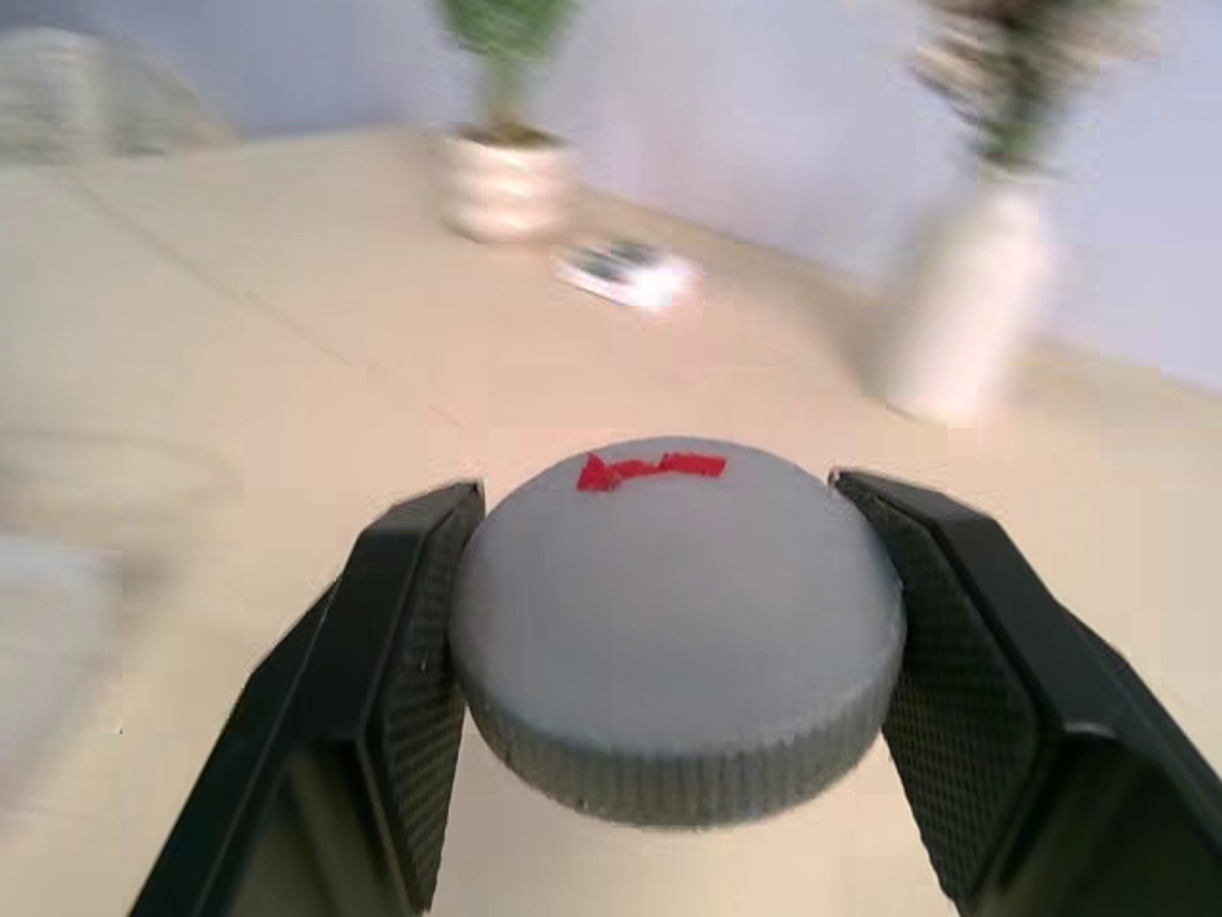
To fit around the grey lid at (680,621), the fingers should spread 1.8 in.
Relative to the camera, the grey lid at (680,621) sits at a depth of 2.8 in.
